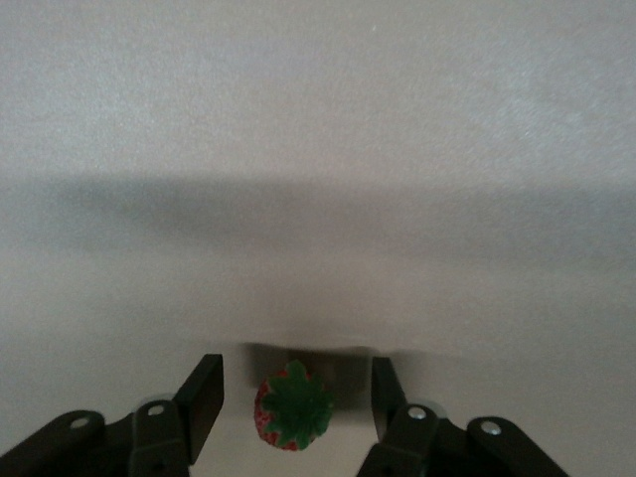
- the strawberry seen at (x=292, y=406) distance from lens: 14 cm.
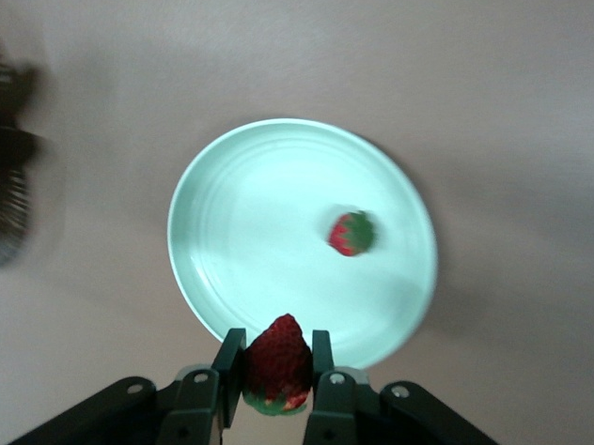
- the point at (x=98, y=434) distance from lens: 9 cm.
